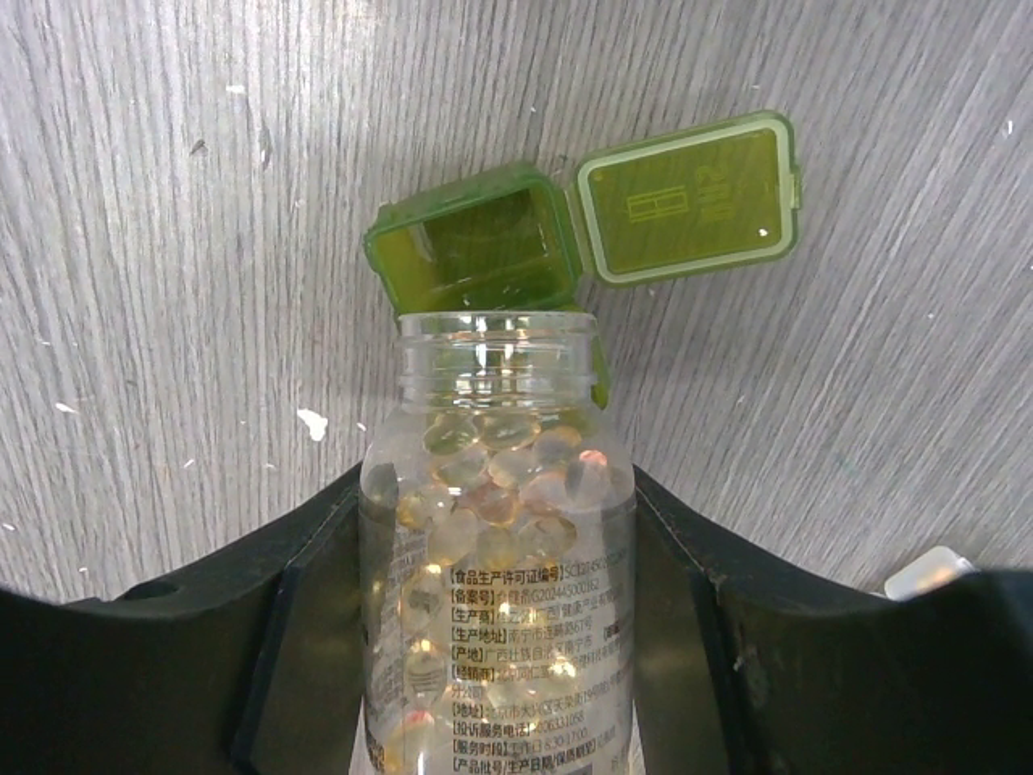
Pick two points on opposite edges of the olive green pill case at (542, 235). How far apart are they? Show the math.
True size ≈ 8.3 cm
Edge pixels: (375, 271), (799, 182)
Size in pixels = √((799 - 375)² + (271 - 182)²) = 433 px
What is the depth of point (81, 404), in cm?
16.2
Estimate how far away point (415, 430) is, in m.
0.108
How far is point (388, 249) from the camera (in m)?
0.127
